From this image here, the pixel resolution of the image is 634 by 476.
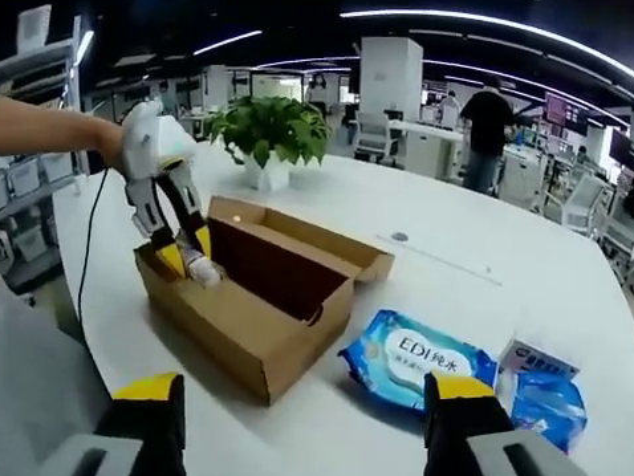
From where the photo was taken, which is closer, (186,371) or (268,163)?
(186,371)

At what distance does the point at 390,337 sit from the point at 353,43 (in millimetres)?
6340

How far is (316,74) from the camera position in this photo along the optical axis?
18.637 feet

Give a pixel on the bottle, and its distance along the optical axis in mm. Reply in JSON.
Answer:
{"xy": [204, 272], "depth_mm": 285}

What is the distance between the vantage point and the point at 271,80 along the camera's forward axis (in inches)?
222.02

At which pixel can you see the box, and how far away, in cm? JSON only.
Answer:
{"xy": [263, 326], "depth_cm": 36.4}

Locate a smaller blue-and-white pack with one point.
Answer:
(541,386)

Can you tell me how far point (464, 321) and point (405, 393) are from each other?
0.196 metres

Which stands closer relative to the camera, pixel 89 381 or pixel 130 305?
pixel 89 381

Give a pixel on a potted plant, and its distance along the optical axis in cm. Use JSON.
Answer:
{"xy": [268, 127], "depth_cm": 72.4}

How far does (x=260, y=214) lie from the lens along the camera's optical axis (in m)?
0.585

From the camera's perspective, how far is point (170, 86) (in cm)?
520.4

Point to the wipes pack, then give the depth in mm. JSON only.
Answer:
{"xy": [415, 359], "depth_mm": 275}

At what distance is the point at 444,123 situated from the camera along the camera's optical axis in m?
4.697

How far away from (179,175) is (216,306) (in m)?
0.201

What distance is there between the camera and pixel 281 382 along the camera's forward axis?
259 millimetres

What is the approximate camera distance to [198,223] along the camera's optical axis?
32.2 cm

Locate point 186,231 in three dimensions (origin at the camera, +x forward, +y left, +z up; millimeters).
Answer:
(321, 162, 10)

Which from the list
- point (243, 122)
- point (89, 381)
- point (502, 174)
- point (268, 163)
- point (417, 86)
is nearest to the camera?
point (89, 381)

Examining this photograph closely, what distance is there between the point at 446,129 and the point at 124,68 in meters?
7.072

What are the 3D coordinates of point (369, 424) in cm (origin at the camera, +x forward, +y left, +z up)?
(24.2, -5.8, -19.5)

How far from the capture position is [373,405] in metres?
0.264
